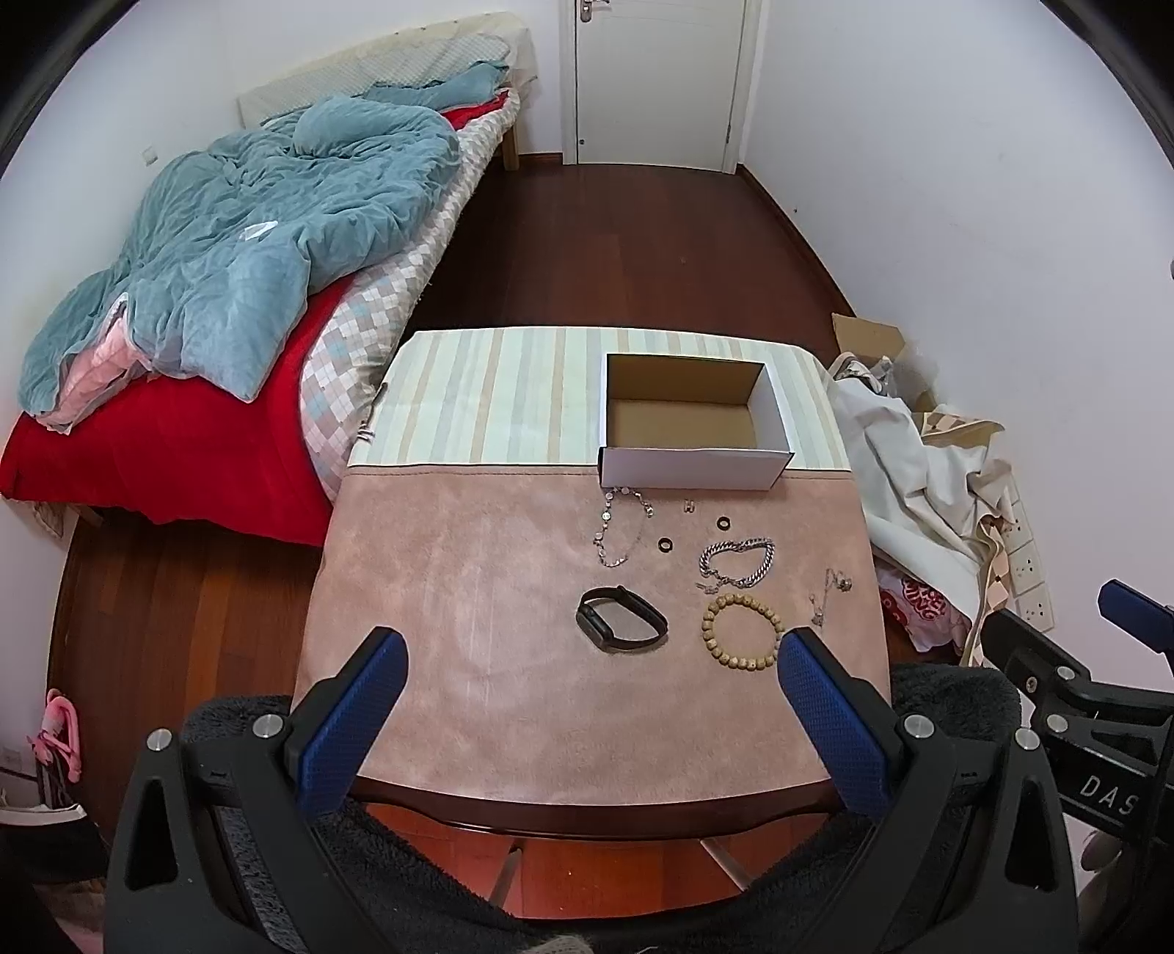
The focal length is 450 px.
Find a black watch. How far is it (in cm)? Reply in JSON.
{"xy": [593, 624], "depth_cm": 36.6}
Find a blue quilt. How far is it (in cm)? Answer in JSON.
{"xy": [352, 173], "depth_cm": 70.8}
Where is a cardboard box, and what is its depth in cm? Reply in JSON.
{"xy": [679, 422], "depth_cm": 49.1}
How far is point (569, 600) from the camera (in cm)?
39.6
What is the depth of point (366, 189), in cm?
64.0
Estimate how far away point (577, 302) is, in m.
1.28
